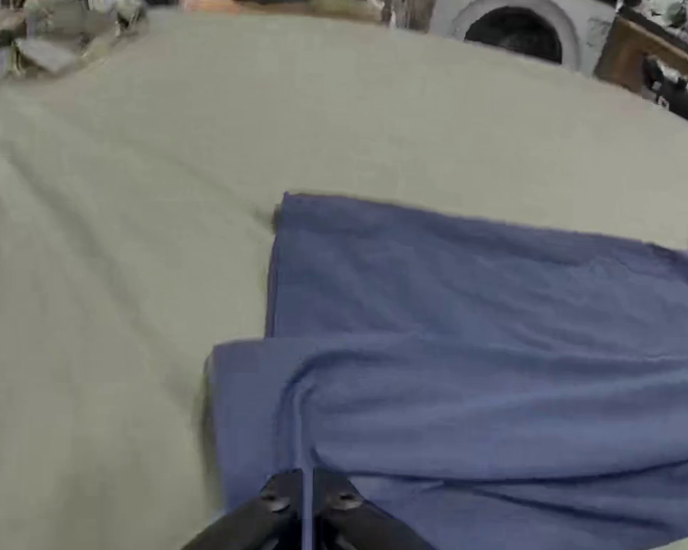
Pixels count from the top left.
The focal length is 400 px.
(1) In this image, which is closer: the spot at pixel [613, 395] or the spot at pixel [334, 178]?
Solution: spot at pixel [613, 395]
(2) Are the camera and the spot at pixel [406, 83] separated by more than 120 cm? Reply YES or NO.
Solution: NO
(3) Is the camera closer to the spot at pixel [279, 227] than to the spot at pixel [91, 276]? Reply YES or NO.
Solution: NO
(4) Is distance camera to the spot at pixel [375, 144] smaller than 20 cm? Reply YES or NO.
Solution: NO
